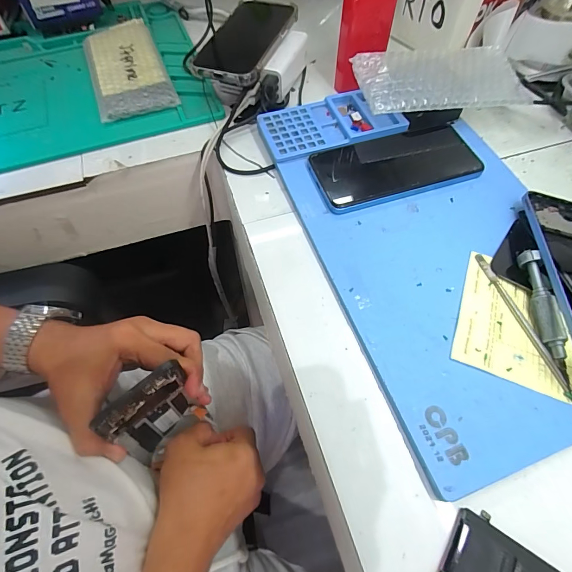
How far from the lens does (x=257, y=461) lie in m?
0.330

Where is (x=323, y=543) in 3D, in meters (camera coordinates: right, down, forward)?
(0.088, 0.605, 0.819)

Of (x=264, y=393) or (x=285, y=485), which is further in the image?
(x=285, y=485)

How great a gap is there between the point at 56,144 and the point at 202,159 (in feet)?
0.531

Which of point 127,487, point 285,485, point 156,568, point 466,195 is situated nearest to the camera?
point 156,568

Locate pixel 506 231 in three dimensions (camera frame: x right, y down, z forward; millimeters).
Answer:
(202, -50, 320)

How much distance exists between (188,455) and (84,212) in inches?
11.23

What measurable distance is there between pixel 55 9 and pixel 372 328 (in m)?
0.592

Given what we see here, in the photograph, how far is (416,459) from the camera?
0.229 m

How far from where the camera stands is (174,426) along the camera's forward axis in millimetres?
352

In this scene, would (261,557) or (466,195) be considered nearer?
(466,195)

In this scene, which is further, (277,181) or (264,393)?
(264,393)

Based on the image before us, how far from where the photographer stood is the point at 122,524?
26.6cm

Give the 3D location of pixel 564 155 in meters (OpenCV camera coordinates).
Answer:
(0.304, -0.143, 0.382)

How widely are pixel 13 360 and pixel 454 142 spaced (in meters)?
0.490

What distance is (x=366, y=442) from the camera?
0.780ft

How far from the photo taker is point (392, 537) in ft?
0.693

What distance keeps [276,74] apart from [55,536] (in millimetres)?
446

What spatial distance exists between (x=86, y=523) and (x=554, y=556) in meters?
0.298

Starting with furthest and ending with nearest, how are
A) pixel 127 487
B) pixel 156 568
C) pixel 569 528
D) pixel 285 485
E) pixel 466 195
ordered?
pixel 285 485 > pixel 466 195 > pixel 127 487 > pixel 156 568 > pixel 569 528

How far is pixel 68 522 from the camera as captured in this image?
229 mm

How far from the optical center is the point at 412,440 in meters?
0.232

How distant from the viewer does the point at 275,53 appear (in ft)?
1.306
